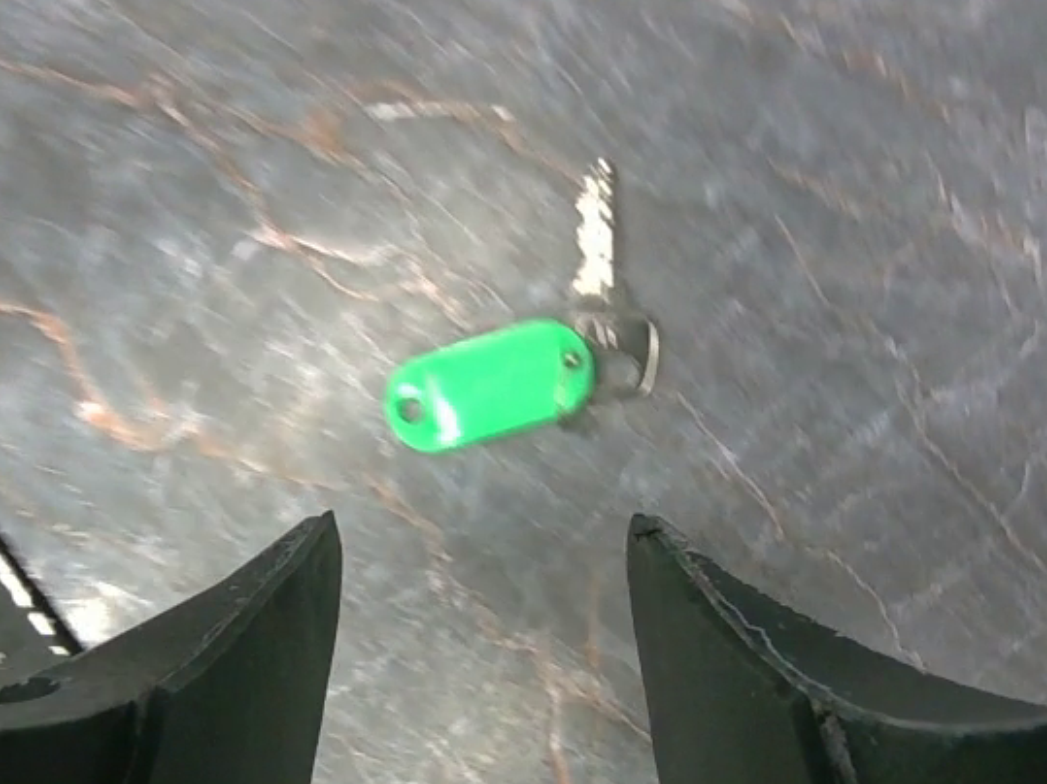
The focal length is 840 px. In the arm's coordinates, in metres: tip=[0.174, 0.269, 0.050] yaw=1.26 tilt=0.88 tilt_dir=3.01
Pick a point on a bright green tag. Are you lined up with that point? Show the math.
Bright green tag: pixel (488, 383)
Where the gripper would land, going straight down: (524, 508)
Gap right in the picture ≈ -0.007 m
Gap up in the picture ≈ 0.029 m
Picture right, in the arm's axes = (cos(yaw), sin(yaw)) = (cos(1.26), sin(1.26)) = (0.306, 0.952)
Picture up, in the arm's axes = (-sin(yaw), cos(yaw)) = (-0.952, 0.306)
Move = gap right × picture right + gap up × picture up = -0.007 × (0.306, 0.952) + 0.029 × (-0.952, 0.306) = (-0.030, 0.002) m
Target = tip + move = (0.174, 0.269) + (-0.030, 0.002) = (0.144, 0.271) m
Distance to move = √((-0.030)² + 0.002²) = 0.030 m
Lined up (within 0.02 m)? 0.030 ≥ 0.02, so no
